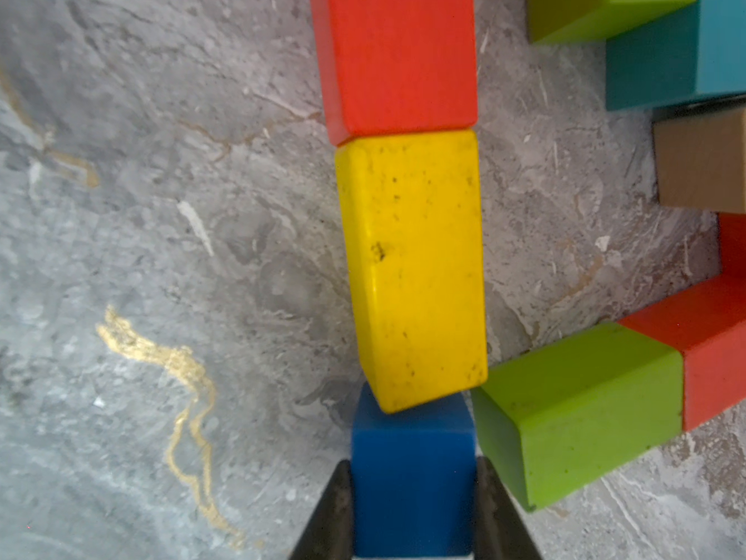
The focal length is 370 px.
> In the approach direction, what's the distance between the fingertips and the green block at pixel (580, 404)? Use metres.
It's 0.019 m.
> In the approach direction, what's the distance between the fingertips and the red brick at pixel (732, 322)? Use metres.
It's 0.045 m.
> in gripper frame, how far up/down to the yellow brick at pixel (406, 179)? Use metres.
Go 0.068 m up.
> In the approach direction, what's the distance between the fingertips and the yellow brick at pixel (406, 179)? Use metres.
It's 0.016 m.
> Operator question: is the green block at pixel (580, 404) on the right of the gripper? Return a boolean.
true
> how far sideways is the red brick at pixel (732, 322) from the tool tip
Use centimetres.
It's 10.8 cm right.
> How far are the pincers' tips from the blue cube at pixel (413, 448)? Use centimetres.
Roughly 1.4 cm.
